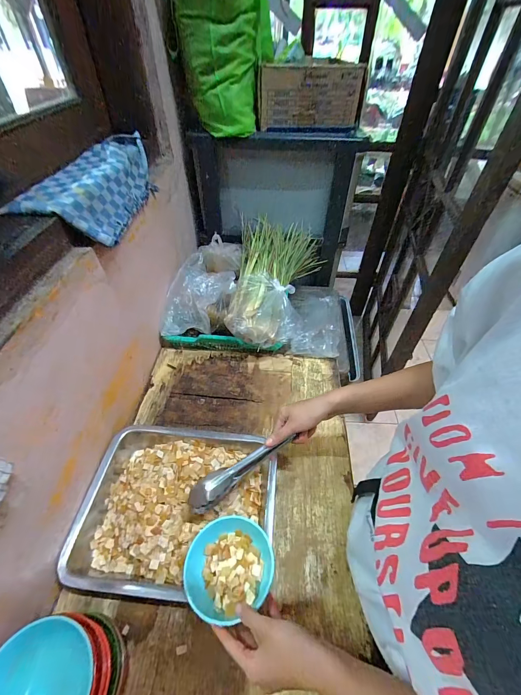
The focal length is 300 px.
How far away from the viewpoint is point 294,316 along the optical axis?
787 millimetres

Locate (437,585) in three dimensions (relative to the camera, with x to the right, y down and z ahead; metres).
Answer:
(0.126, 0.170, 0.215)

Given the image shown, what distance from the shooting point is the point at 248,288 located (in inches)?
31.15

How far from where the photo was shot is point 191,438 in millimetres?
565

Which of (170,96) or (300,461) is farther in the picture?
(170,96)

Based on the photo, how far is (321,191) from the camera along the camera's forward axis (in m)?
0.97

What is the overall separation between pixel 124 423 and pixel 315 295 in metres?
0.70

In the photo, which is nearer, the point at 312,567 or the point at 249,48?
the point at 312,567

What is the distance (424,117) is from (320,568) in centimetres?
160.0

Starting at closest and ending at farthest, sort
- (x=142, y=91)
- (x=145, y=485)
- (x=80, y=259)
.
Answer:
(x=80, y=259), (x=145, y=485), (x=142, y=91)

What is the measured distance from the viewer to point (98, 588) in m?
0.41

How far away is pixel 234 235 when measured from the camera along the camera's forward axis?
0.97 metres

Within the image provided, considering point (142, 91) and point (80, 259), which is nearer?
point (80, 259)

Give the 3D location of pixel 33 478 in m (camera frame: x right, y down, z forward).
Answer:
(-0.282, 0.162, 0.375)

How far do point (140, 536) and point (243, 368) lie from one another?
15.35 inches

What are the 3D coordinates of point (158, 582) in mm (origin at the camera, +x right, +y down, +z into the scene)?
(-142, 328, 421)

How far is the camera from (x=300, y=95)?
779 mm

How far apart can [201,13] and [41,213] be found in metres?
0.53

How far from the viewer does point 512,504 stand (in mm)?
185

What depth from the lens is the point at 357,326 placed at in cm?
210.3

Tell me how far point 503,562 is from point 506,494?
0.129ft

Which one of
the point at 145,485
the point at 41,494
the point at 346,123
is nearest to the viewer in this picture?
the point at 41,494

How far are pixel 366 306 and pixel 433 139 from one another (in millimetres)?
1007
